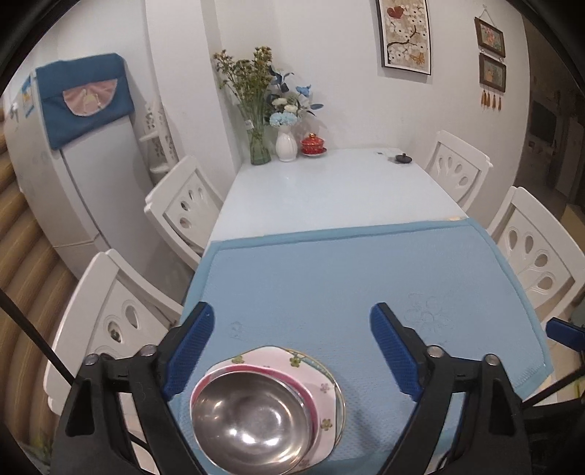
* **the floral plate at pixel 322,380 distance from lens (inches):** 9.5
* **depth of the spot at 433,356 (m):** 0.065
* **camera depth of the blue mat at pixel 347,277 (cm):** 41.8
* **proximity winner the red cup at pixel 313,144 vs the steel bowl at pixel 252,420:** steel bowl
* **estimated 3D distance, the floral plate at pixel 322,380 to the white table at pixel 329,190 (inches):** 22.2
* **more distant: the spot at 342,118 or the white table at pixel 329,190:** spot at 342,118
